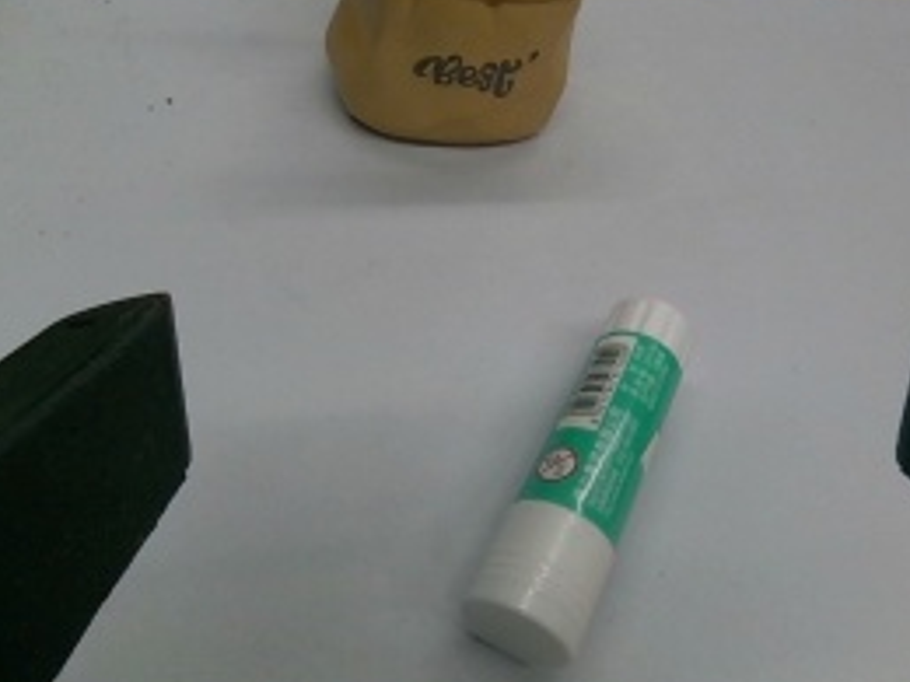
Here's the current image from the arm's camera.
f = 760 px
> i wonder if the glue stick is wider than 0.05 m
no
